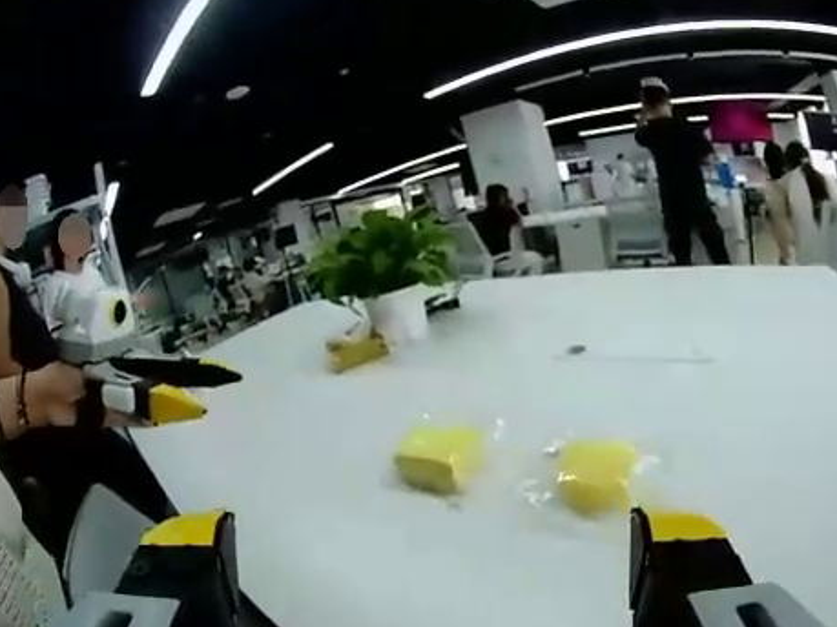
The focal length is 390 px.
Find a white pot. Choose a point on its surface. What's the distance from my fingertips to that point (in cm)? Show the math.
Where the fingertips would meet: pixel (465, 504), depth ≈ 12.8 cm
White pot: pixel (396, 312), depth ≈ 89.9 cm
Ahead = object depth − fingertip depth = 89.9 − 12.8 = 77.1 cm
Right of the fingertips ≈ -9.8 cm
Down from the fingertips ≈ -13.7 cm
Total distance = √(ahead² + right² + down²) = √(77.1² + (-9.8)² + (-13.7)²) = 78.9 cm
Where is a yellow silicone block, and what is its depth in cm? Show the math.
Position in the image: (436, 458)
Opposite edges: (396, 460), (482, 460)
Apparent size = 482 − 396 = 86 px
True size ≈ 9.7 cm
Distance = focal length × true size ÷ apparent size = 390 × 9.7 ÷ 86 = 44.0 cm
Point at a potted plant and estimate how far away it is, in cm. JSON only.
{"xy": [376, 263], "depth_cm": 80.3}
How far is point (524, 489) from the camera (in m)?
0.376
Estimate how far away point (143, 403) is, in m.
0.234
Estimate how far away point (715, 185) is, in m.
2.495
